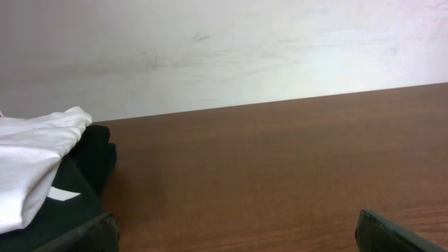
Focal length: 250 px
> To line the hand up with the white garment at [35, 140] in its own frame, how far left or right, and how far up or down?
Left: 250 mm, then down: 64 mm
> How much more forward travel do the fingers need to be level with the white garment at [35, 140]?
Around 195 mm
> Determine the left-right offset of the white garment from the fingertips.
Left: 250 mm
